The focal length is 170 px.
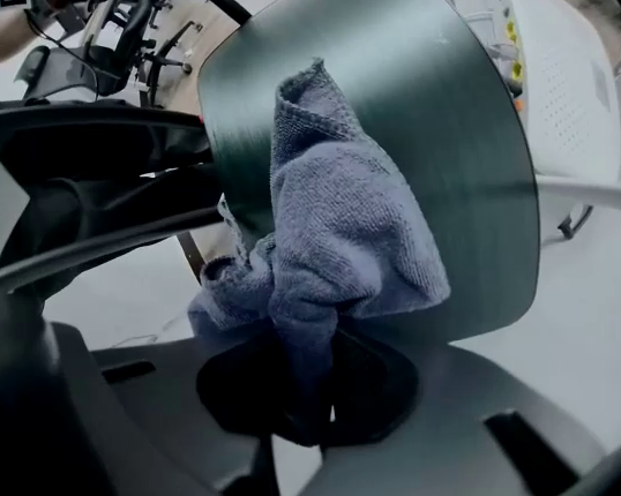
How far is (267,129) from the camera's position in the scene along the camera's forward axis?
0.270 ft

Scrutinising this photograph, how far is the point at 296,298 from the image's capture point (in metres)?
0.089

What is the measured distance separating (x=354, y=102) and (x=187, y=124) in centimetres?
12.5

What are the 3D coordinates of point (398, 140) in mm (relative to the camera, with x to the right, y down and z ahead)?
(40, -48, 64)

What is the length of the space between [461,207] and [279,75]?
0.114m

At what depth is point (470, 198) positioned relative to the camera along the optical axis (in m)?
0.060

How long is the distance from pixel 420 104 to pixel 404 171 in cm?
3.2

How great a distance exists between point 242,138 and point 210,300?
0.104 metres

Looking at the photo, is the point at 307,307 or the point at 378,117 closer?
the point at 378,117

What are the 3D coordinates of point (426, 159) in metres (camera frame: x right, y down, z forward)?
(0.051, -0.038, 0.062)

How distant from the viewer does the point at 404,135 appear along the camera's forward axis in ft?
0.204

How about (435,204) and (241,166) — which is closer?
(435,204)

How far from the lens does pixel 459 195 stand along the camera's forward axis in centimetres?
6.1

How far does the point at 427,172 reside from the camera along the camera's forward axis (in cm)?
6.4

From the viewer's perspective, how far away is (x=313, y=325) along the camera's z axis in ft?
0.287

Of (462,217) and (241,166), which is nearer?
(462,217)

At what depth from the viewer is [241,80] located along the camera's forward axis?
0.247 ft

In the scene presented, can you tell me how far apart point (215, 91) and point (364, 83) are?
3.96 inches

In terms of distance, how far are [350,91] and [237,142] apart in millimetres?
72

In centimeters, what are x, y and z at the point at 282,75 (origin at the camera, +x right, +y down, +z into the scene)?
(-1.6, -9.1, 6.7)

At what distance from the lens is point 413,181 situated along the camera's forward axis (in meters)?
0.069
